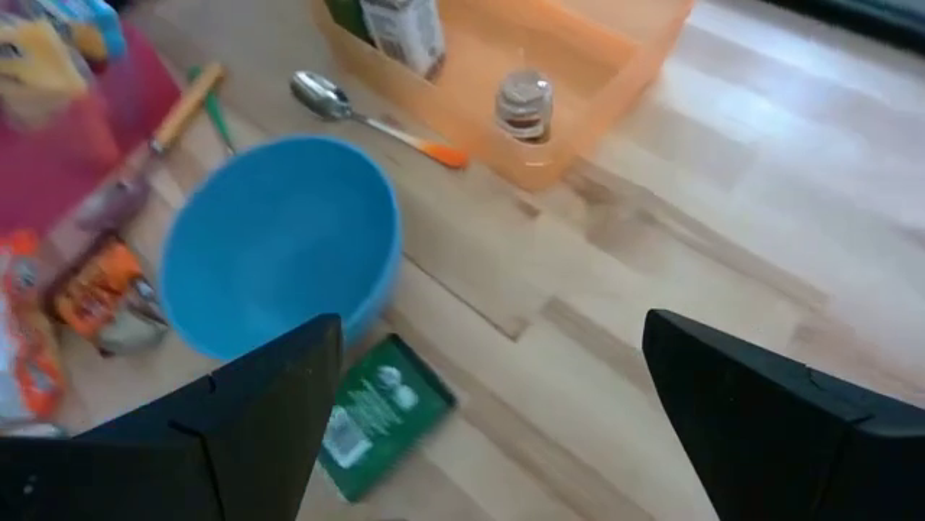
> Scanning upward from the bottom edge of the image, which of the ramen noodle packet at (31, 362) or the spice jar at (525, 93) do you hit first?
the ramen noodle packet
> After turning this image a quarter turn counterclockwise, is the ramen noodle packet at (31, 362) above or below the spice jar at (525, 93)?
below
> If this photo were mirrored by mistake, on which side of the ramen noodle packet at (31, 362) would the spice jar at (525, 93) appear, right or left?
left
